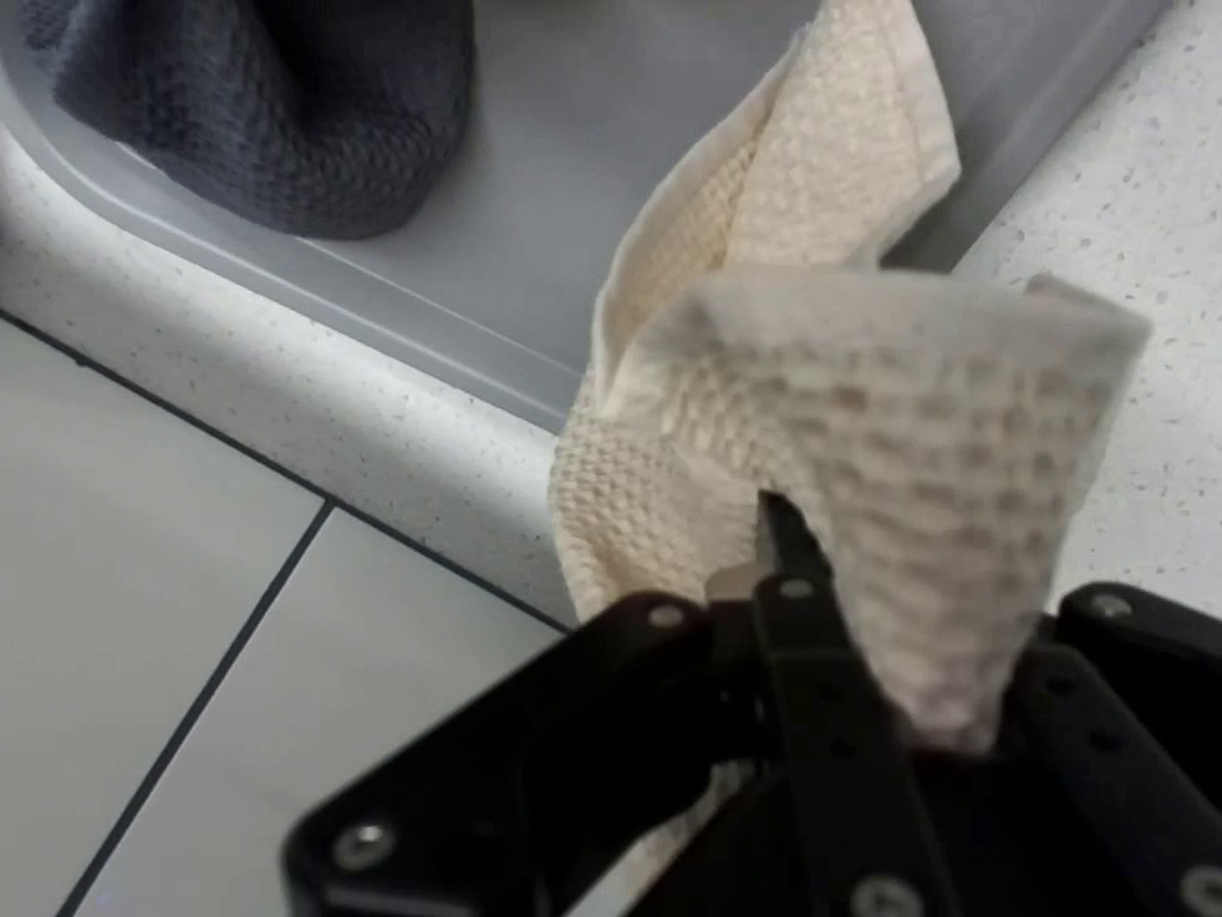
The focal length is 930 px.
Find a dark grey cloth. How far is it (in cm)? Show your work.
Pixel: (276, 115)
Edges: (77, 120), (470, 120)
Apparent span = 470 − 77 = 393 px
True span ≈ 10.4 cm
Depth = focal length × true span / apparent span = 930 × 10.4 / 393 = 24.6 cm
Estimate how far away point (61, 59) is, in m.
0.202
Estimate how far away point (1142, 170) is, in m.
0.262
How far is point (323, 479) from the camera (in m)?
0.425
